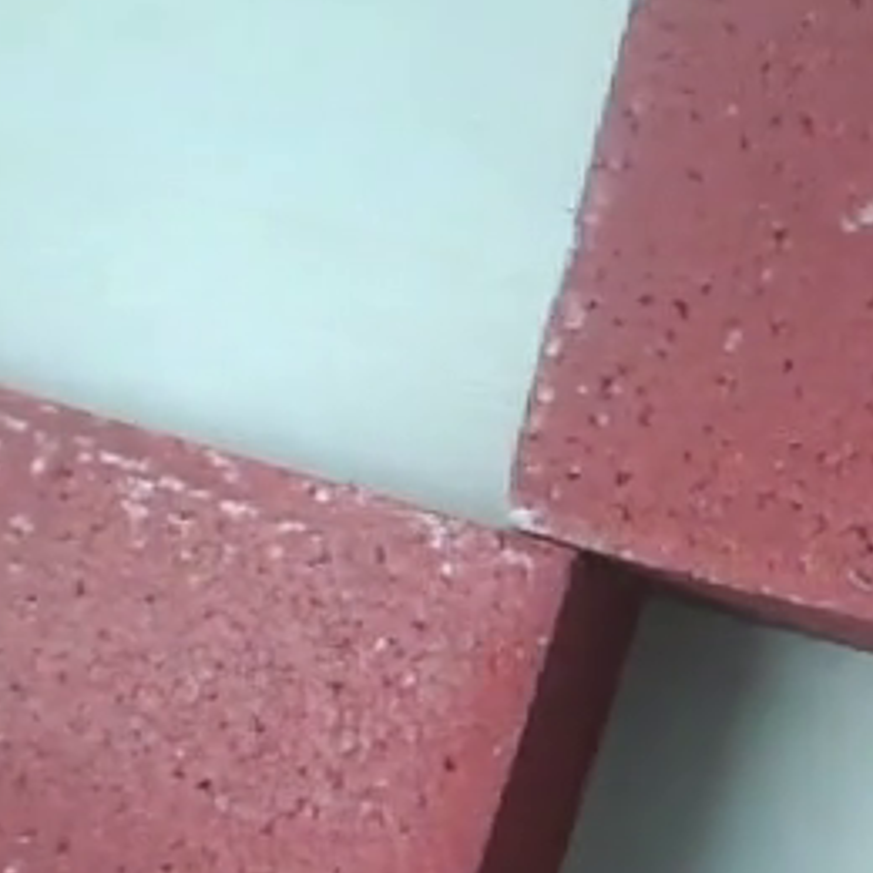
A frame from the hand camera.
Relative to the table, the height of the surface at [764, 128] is fifty millimetres.
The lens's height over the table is two hundred ninety-one millimetres.
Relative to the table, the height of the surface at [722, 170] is forty-nine millimetres.
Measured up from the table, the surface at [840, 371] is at fifty millimetres.
